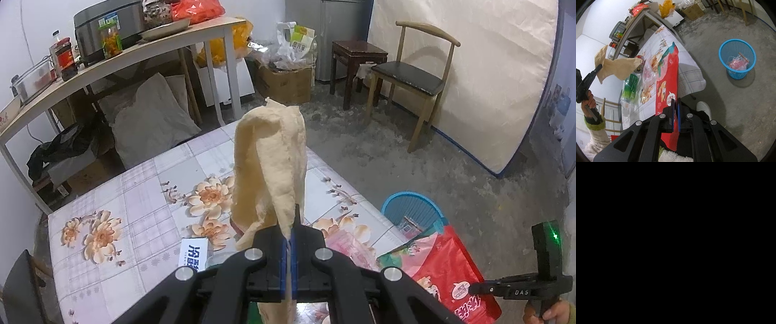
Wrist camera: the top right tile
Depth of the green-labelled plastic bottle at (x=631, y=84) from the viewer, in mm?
Approx. 336 mm.
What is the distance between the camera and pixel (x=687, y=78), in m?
Approx. 0.181 m.
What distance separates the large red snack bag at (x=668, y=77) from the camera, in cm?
Approx. 15.1 cm.
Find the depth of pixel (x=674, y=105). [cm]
Approx. 11.5 cm.
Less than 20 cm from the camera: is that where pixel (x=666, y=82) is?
Yes.
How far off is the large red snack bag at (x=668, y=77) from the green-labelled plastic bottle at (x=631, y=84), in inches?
Approx. 10.9 in.
